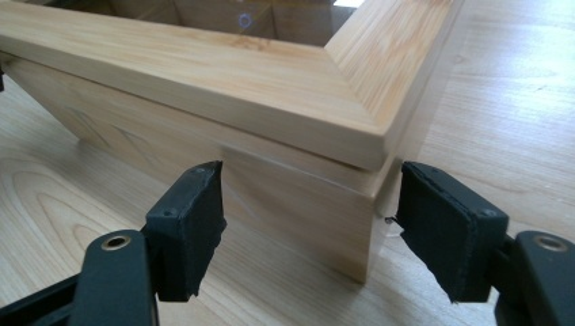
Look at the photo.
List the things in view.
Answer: A wooden box, a wood-grain surface and two gripper fingers.
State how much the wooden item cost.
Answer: The photo can't show what the wooden item cost.
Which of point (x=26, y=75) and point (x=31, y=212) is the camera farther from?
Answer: Point (x=31, y=212).
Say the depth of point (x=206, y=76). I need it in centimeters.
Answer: ~7.2cm.
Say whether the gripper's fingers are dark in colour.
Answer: Yes, the gripper's fingers are dark.
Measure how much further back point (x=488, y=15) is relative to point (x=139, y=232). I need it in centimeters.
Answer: ~15.9cm.
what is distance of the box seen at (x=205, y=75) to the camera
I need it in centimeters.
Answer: ~7.2cm.
